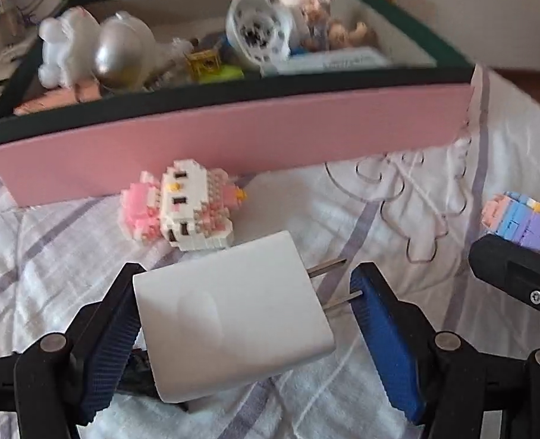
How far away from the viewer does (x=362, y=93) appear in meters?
0.173

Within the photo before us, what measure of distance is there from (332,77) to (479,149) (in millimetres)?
125

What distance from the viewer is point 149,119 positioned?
0.157 metres

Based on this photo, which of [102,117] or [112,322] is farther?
[102,117]

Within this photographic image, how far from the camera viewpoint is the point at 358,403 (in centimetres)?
12.4

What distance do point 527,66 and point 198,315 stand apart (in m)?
2.505

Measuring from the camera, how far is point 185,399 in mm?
87

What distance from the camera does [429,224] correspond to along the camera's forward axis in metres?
0.178

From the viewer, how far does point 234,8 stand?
20.9 centimetres

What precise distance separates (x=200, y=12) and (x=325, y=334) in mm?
342

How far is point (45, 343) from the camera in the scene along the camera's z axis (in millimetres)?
71

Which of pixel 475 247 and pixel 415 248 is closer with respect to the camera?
pixel 475 247

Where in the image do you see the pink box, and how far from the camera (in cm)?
(232,134), 17.5 cm

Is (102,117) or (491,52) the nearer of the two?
(102,117)

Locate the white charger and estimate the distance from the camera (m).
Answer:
(232, 318), 0.093 m

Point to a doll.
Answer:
[315,15]

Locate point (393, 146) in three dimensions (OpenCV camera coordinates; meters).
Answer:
(0.075, -0.042, 0.207)

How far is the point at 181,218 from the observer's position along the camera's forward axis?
15.0 centimetres

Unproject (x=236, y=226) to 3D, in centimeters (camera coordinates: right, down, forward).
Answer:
(-1.6, 0.4, 17.6)

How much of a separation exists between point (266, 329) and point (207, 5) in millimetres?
338
